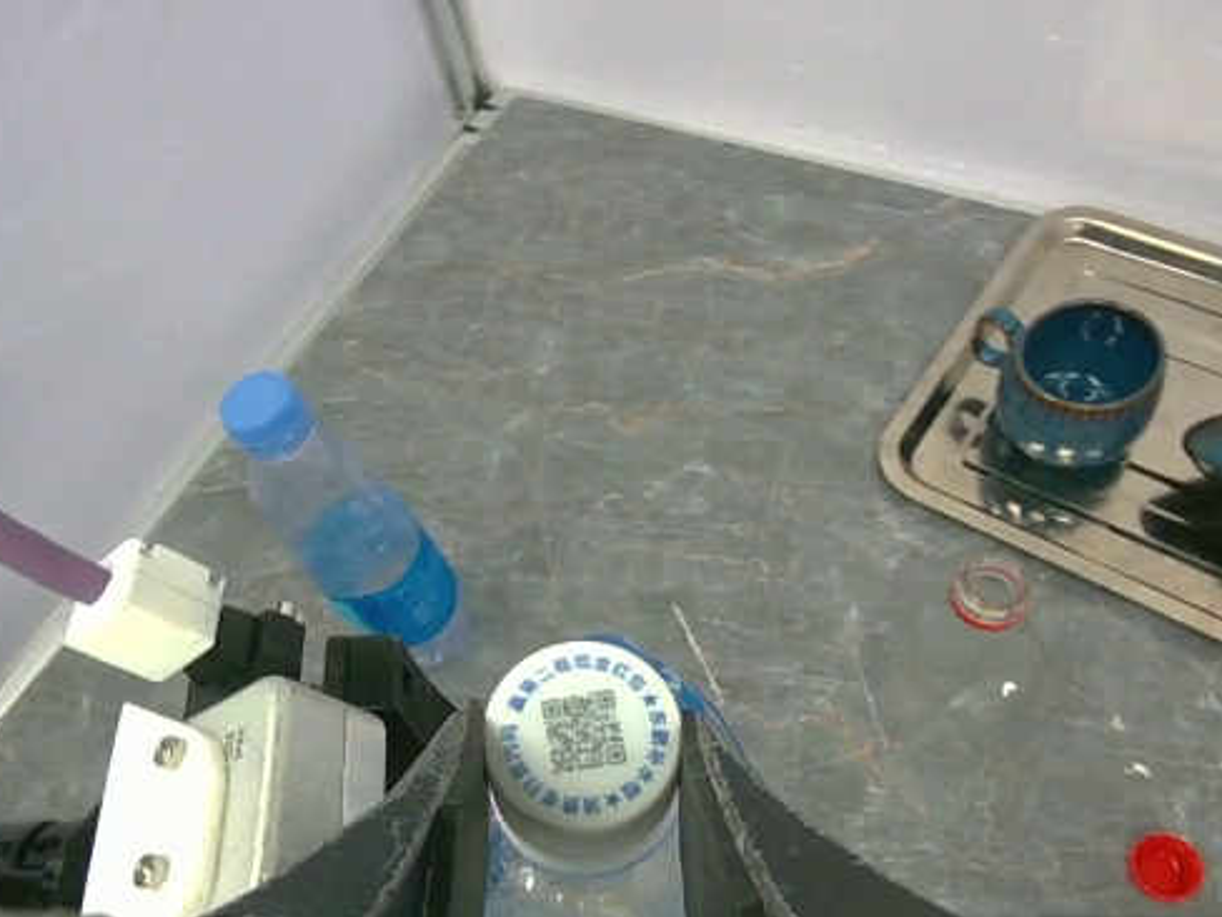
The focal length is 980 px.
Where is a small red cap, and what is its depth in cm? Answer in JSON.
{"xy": [1165, 868], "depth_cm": 45.6}
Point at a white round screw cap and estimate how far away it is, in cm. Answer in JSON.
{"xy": [582, 732], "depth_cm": 14.0}
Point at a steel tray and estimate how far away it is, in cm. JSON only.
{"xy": [922, 422], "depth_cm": 59.3}
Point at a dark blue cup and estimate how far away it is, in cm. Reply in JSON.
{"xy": [1075, 377], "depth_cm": 55.8}
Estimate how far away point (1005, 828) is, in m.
0.481
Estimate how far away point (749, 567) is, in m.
0.572
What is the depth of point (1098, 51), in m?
0.583
